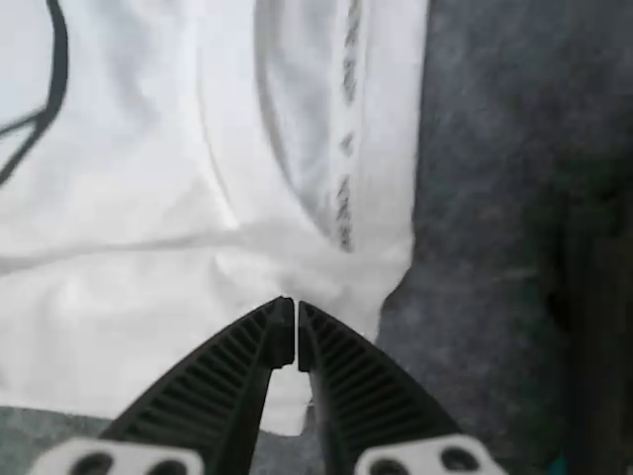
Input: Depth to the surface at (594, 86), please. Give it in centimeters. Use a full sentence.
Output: In camera coordinates, the surface at (594, 86) has a depth of 14.1 centimeters.
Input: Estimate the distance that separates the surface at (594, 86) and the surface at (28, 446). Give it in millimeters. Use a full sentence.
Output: The vector from the surface at (594, 86) to the surface at (28, 446) has a length of 238 millimeters.
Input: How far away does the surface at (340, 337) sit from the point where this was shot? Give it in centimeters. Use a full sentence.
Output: From the viewpoint of this photo, the surface at (340, 337) is 11.5 centimeters away.
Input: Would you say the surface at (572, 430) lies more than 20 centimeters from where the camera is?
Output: No.
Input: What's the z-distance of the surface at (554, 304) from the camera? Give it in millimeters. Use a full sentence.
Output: Looking through the camera, the surface at (554, 304) is about 138 millimeters away.
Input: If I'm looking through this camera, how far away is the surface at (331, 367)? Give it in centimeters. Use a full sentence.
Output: The surface at (331, 367) lies at roughly 10.3 centimeters from the camera.
